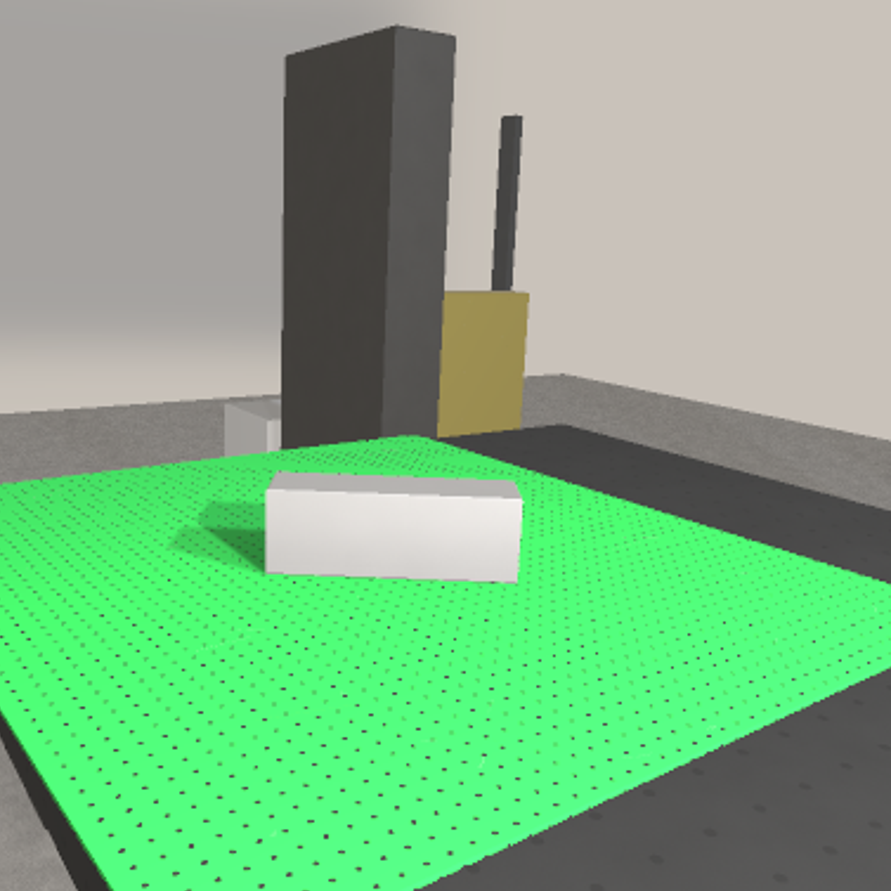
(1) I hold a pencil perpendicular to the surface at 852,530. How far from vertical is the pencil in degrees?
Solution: 0
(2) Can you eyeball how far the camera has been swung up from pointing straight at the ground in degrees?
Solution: 77
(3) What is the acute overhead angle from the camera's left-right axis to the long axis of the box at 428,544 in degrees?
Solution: 2
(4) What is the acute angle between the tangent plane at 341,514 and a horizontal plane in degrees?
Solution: 90
